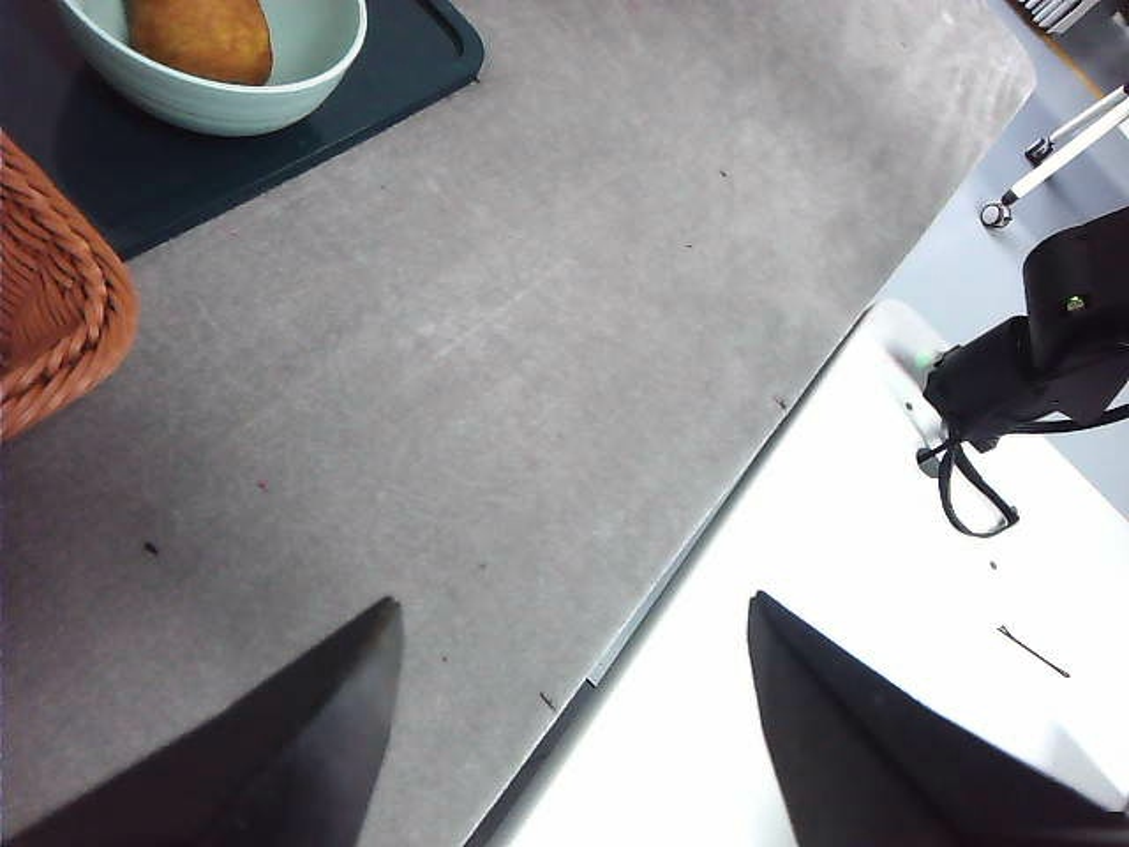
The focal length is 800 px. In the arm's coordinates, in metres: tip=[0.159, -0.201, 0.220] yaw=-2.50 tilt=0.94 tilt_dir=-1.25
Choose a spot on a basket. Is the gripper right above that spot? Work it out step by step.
Basket: pixel (67, 300)
Spot straight below the gripper: (358, 771)
Error right in the image ≈ -0.116 m
Error up in the image ≈ 0.123 m
Image right, in the arm's axes = (cos(yaw), sin(yaw)) = (cos(-2.50), sin(-2.50)) = (-0.801, -0.598)
Image up, in the arm's axes = (-sin(yaw), cos(yaw)) = (0.598, -0.801)
Move = error right × image right + error up × image up = -0.116 × (-0.801, -0.598) + 0.123 × (0.598, -0.801) = (0.166, -0.029) m
New position = tip + move = (0.159, -0.201) + (0.166, -0.029) = (0.325, -0.230) m
Distance to move = √(0.166² + (-0.029)²) = 0.169 m
Lined up (within 0.02 m)? 0.169 ≥ 0.02, so no
